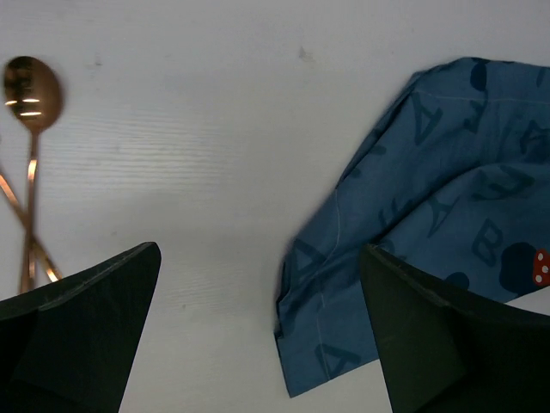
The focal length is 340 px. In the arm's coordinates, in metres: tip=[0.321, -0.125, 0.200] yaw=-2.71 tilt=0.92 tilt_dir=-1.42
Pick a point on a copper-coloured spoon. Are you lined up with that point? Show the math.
Copper-coloured spoon: pixel (32, 86)
Spot straight below the gripper: (201, 227)
Error right in the image ≈ -0.130 m
Error up in the image ≈ 0.108 m
Image right, in the arm's axes = (cos(yaw), sin(yaw)) = (cos(-2.71), sin(-2.71)) = (-0.908, -0.418)
Image up, in the arm's axes = (-sin(yaw), cos(yaw)) = (0.418, -0.908)
Move = error right × image right + error up × image up = -0.130 × (-0.908, -0.418) + 0.108 × (0.418, -0.908) = (0.163, -0.044) m
New position = tip + move = (0.321, -0.125) + (0.163, -0.044) = (0.484, -0.169) m
Length of the move = √(0.163² + (-0.044)²) = 0.169 m
Lined up (within 0.02 m)? 0.169 ≥ 0.02, so no
